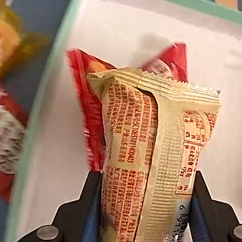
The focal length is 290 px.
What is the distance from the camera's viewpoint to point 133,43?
0.744 feet

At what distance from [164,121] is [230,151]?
0.14 meters

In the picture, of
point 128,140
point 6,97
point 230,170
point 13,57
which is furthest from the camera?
point 230,170

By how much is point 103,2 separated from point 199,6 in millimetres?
84

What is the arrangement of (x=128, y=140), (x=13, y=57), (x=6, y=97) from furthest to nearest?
(x=13, y=57) > (x=6, y=97) > (x=128, y=140)

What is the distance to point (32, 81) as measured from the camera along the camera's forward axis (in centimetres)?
20.4

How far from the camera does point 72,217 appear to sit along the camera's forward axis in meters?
0.09

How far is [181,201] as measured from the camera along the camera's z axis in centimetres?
9.9

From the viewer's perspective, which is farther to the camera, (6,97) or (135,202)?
(6,97)

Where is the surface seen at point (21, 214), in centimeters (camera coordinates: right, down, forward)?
(-6.3, 5.9, 16.5)

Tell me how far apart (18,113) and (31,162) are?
0.03 metres

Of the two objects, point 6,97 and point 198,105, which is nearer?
point 198,105

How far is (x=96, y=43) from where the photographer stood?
221 millimetres

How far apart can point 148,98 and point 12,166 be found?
115 millimetres

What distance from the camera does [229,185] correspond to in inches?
7.93

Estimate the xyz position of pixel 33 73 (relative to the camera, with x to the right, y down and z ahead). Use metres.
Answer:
(-0.066, -0.035, 0.206)

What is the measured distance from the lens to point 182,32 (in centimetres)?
23.9

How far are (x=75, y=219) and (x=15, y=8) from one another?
20.2 cm

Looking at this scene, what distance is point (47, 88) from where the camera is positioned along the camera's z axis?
0.18m

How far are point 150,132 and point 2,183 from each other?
0.408ft

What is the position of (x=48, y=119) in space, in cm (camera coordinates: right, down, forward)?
(-5.0, -0.1, 19.4)

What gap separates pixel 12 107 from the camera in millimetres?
166

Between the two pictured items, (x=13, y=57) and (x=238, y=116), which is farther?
(x=238, y=116)
